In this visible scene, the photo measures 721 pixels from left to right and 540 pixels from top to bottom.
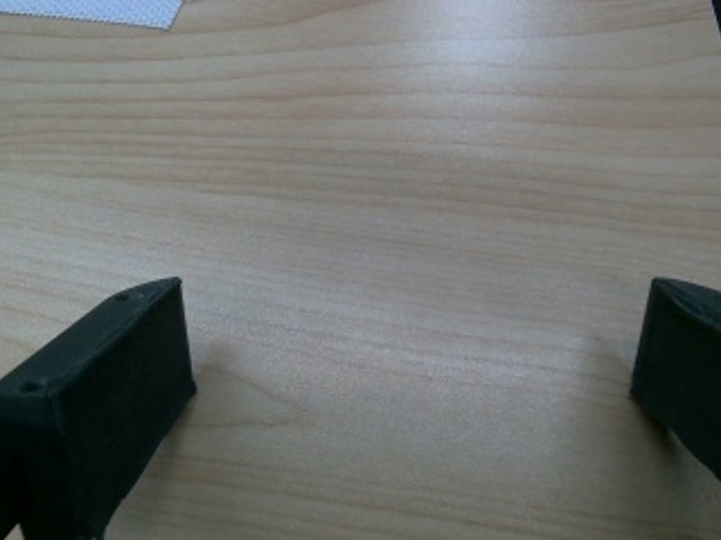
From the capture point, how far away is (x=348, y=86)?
137 mm

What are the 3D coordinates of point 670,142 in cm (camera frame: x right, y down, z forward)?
(8.2, -3.4, 12.6)

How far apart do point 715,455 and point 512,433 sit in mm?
33

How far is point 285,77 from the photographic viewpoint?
0.457 ft

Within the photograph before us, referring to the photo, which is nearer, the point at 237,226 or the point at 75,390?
the point at 75,390

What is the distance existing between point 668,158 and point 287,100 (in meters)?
0.102

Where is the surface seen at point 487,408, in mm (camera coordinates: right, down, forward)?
(25, 28, 97)

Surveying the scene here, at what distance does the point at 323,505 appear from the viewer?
0.293ft

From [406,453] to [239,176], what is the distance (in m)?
0.077

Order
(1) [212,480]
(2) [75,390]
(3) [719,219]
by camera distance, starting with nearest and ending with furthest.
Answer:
1. (2) [75,390]
2. (1) [212,480]
3. (3) [719,219]

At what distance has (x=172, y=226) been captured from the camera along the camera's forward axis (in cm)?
11.7

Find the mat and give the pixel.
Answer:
(64, 7)

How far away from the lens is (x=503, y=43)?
0.474ft

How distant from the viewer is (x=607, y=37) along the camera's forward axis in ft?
0.476

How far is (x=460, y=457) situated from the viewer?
0.304 ft

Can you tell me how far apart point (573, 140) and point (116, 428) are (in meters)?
0.121

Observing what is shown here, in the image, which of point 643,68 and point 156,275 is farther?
point 643,68

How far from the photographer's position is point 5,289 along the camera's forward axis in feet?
0.361
